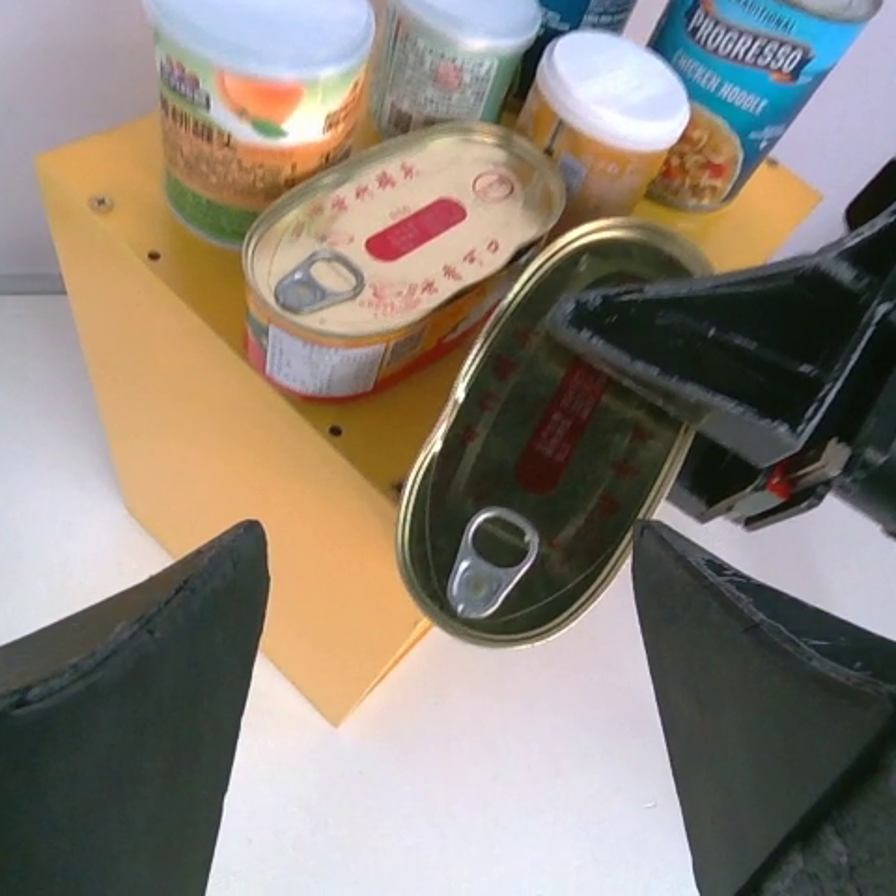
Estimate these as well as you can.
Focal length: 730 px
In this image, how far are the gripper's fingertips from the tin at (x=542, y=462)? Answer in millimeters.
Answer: approximately 80 mm
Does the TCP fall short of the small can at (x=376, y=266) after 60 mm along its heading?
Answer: yep
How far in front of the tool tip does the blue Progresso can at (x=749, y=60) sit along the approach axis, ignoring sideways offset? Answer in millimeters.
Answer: approximately 254 mm
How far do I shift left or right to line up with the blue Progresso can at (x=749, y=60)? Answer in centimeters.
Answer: right: 13.2 cm
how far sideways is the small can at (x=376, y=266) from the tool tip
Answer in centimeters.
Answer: left: 2.7 cm
